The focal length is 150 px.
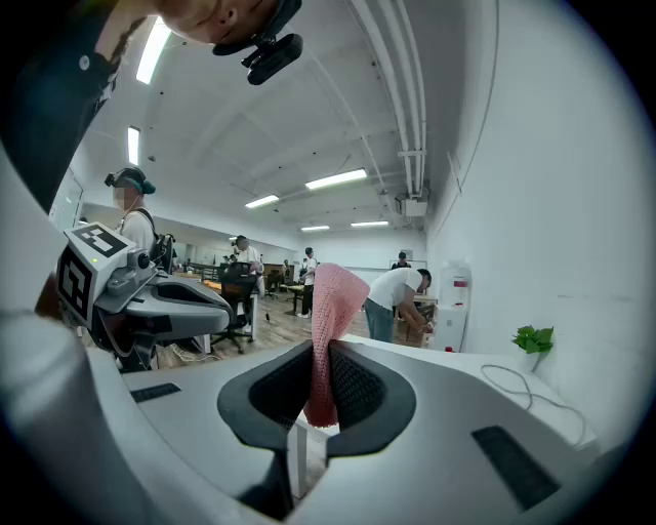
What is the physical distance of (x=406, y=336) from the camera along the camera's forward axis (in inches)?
103.43

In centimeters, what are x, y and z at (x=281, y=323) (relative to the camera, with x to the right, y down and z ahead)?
(-92.0, 123.0, 308.4)

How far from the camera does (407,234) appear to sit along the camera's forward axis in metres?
5.188

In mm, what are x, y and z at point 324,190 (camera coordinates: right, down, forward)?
(-29, -2042, 4040)

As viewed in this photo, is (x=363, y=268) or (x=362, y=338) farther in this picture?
(x=363, y=268)

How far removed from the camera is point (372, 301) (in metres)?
1.507

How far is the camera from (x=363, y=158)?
9.468 ft

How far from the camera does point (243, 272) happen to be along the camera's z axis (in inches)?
71.23

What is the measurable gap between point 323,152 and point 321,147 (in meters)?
0.142

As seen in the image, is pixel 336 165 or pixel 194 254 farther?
pixel 194 254

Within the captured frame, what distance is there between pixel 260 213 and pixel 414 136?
17.664 feet

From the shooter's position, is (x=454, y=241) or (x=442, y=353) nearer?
(x=442, y=353)

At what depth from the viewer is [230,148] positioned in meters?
2.639

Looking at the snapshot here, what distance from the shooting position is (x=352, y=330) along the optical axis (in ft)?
9.977

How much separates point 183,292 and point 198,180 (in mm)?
5360

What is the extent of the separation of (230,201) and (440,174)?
18.891ft

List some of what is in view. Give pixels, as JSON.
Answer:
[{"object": "cloth", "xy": [333, 304]}]

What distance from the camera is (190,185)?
3364 mm
